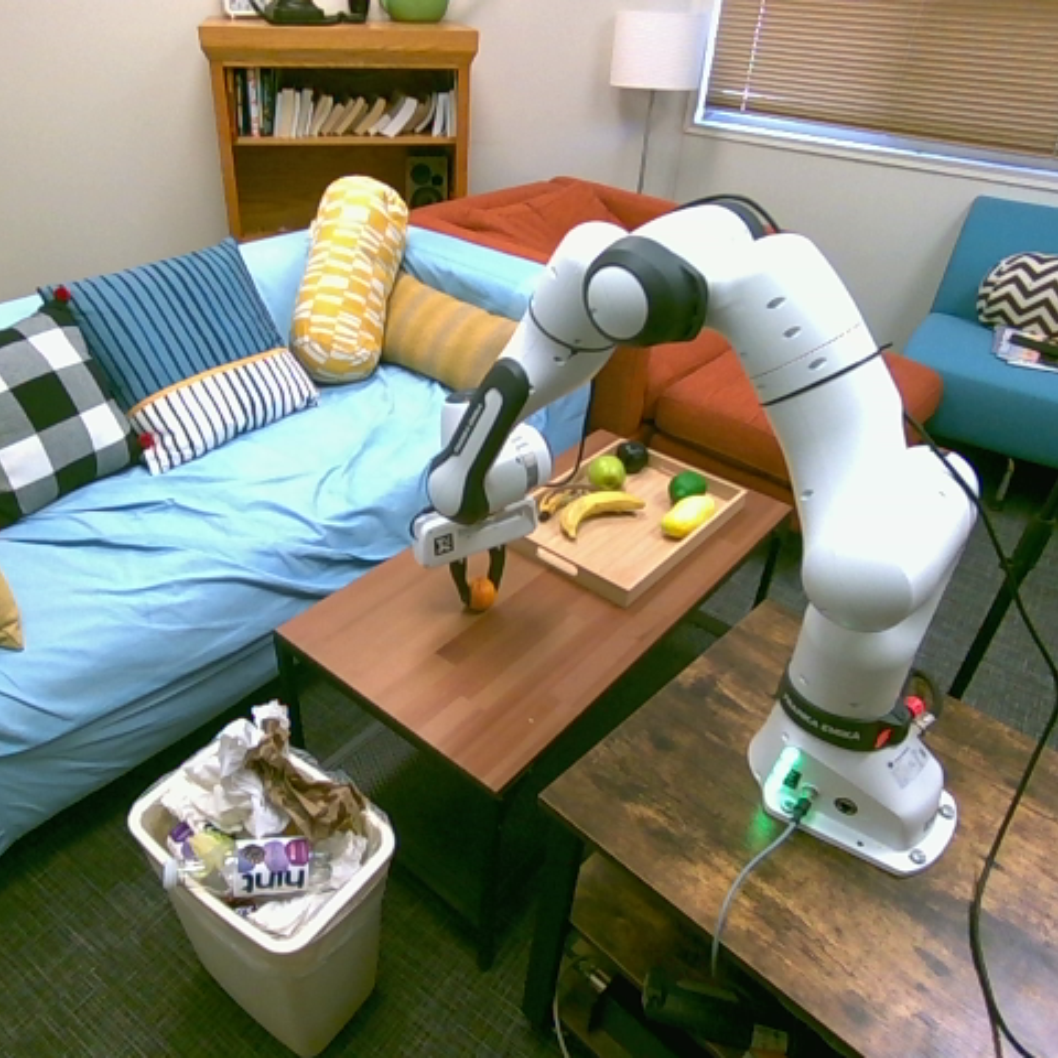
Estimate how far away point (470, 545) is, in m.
1.313
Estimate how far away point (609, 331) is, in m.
0.955
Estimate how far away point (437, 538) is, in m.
1.283
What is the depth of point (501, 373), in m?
1.006
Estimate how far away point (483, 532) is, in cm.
131.3
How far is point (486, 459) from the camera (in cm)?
106.2
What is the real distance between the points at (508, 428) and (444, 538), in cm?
30.3
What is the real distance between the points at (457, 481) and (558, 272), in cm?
28.8
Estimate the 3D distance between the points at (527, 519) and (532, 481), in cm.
18.5
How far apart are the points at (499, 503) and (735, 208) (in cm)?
44.6
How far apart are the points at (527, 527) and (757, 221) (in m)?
0.598
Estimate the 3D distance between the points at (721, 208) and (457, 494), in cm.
44.9
